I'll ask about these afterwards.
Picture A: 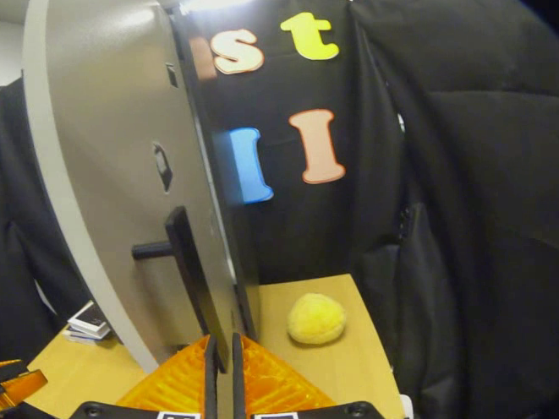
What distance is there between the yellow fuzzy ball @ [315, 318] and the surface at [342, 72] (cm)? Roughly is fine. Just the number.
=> 94
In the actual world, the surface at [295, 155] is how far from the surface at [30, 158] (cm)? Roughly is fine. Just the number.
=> 110
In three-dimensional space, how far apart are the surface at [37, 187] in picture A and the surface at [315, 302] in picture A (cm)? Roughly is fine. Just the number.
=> 117
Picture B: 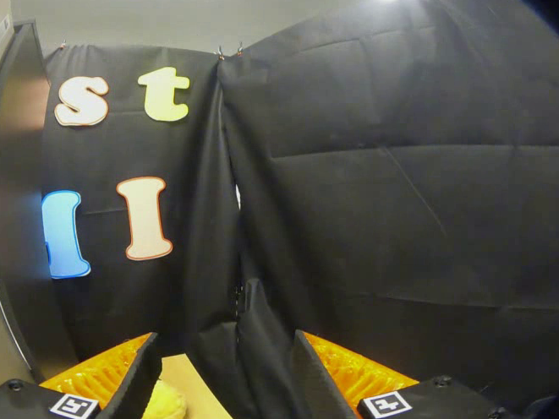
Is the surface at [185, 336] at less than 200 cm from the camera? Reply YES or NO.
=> YES
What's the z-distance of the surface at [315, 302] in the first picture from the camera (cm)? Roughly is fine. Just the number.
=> 68
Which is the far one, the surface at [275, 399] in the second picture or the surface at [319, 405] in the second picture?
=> surface at [275, 399] in the second picture
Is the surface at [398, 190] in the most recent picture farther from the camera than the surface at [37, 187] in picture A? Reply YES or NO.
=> NO
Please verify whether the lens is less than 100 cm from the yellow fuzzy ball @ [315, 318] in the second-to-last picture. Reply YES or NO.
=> YES
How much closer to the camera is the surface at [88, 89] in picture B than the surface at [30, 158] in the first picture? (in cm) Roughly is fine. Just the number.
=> 12
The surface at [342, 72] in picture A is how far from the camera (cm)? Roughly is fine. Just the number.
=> 88
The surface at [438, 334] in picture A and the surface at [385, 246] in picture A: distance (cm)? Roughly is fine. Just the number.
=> 46
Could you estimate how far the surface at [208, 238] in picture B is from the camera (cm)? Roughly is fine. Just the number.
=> 87
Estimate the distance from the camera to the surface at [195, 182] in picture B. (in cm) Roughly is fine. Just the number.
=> 89
